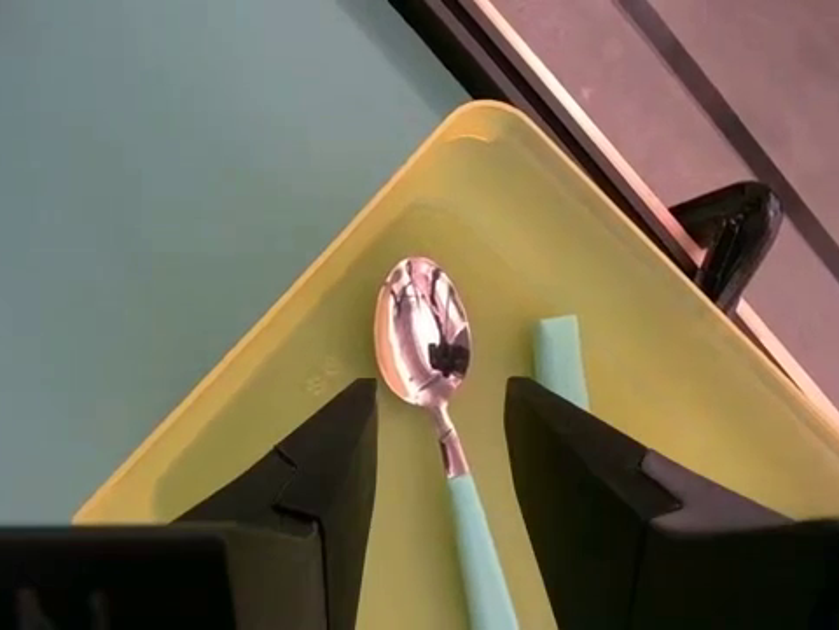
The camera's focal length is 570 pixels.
How big is the gap between the gripper tips and the yellow tray @ (631, 352)?
Answer: 15.8 centimeters
Distance between end-effector fingertips and the teal spoon @ (437, 375)?
Answer: 8.5 centimeters
